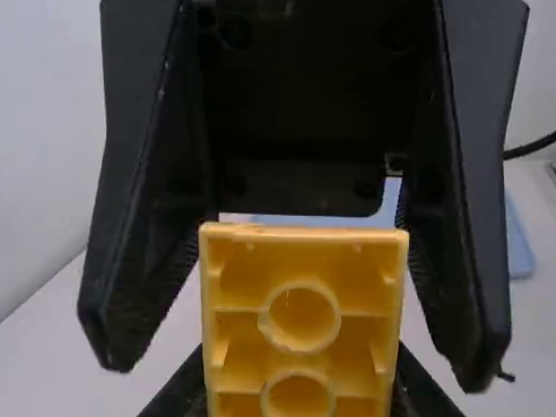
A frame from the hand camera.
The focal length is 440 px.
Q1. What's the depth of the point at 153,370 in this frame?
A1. 0.423 m

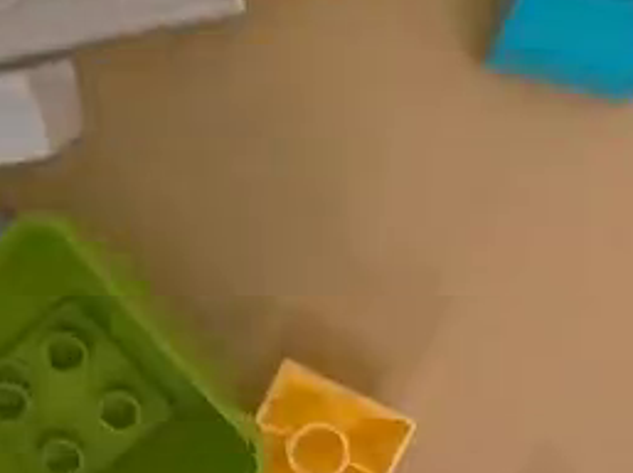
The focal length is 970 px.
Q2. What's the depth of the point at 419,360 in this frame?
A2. 0.221 m

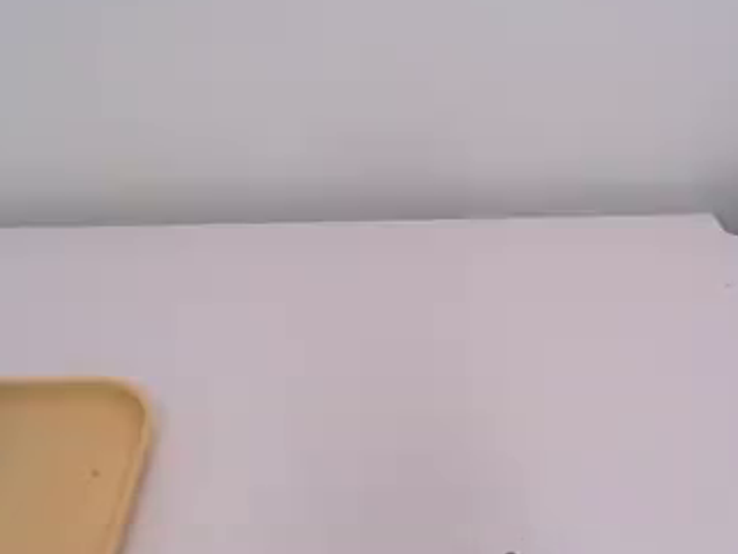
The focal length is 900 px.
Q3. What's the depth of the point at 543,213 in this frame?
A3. 0.601 m

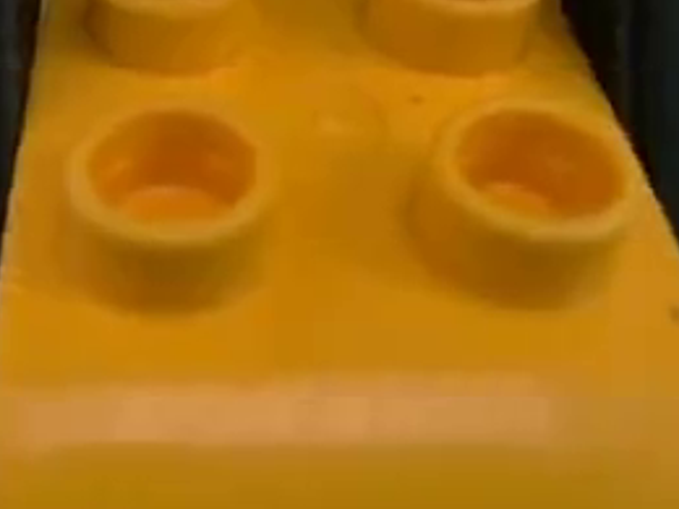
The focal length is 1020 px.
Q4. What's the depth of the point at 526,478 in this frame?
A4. 0.049 m

